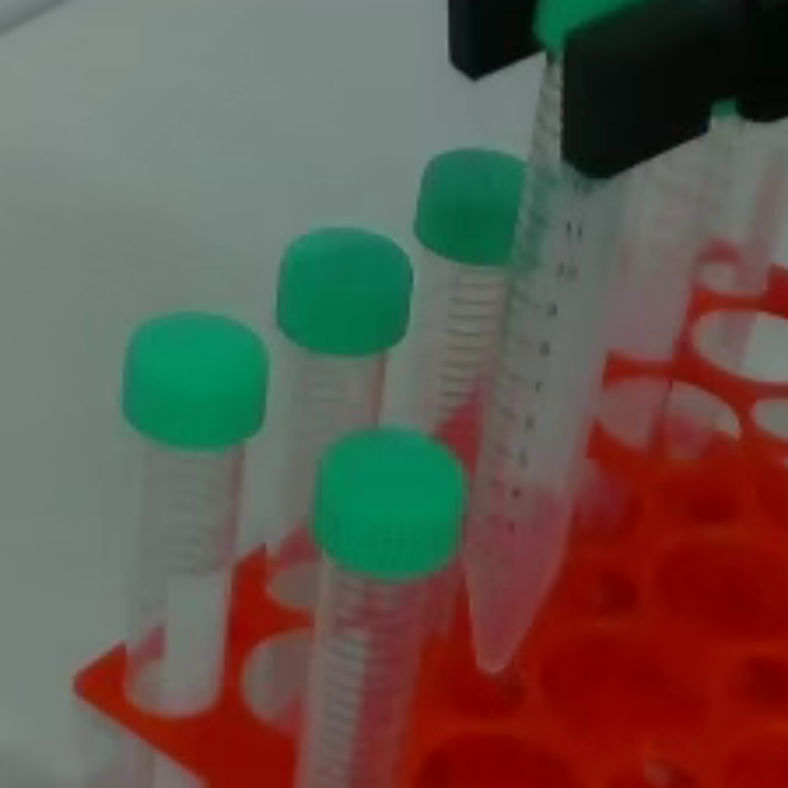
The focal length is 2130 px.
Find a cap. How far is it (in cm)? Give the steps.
Location: (390, 488)
Endpoints: (316, 502), (464, 502)
Apparent size = 464 - 316 = 148 px
Real size ≈ 2.0 cm
Depth = focal length × real size / apparent size = 2130 × 2.0 / 148 = 28.8 cm
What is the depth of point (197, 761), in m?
0.332
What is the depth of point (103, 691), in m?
0.340
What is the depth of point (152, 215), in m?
0.544
